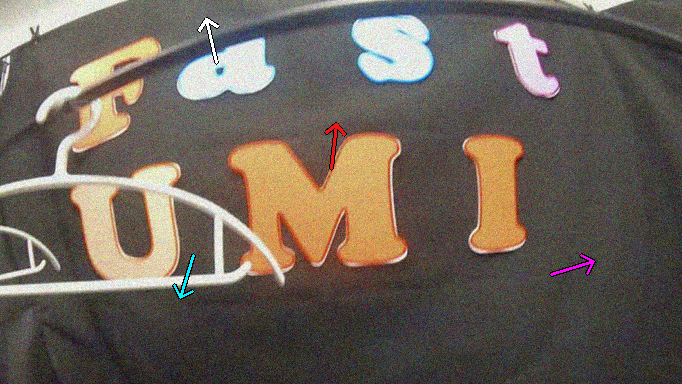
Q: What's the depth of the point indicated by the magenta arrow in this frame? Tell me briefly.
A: Estimated at 81.6 centimetres.
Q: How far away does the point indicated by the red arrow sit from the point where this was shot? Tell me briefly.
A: Approximately 80.1 centimetres.
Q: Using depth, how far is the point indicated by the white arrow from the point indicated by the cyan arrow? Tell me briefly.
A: About 85.1 centimetres apart.
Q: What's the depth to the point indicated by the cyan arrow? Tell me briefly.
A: Close to 73.8 centimetres.
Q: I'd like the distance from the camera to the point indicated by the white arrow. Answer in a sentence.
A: The point indicated by the white arrow sits about 84.4 centimetres away.
